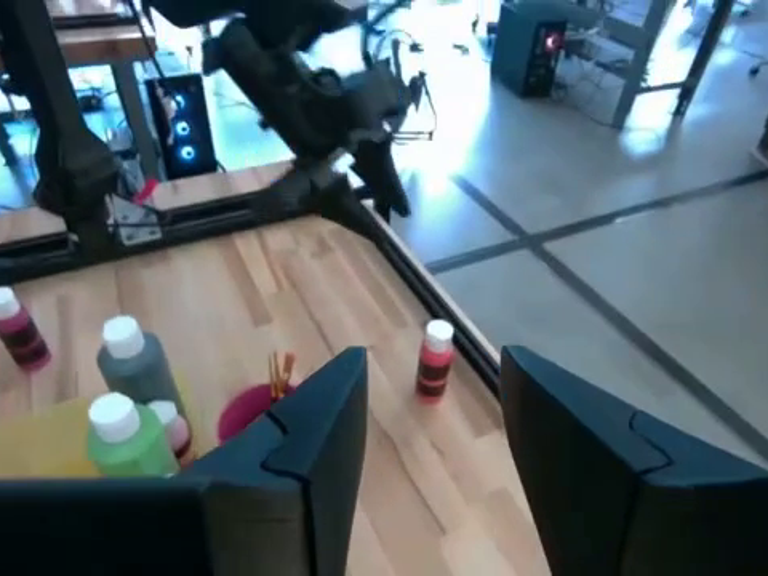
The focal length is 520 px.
Operator: For a person standing where the camera is and facing the same way, which hand, right or left, is farther from the grey-blue bottle at column 133, row 365?
Robot: right
Operator: A card covers exactly one half of the image, left or right. Which half must it be if the white cap at column 116, row 423 is showing?
Robot: right
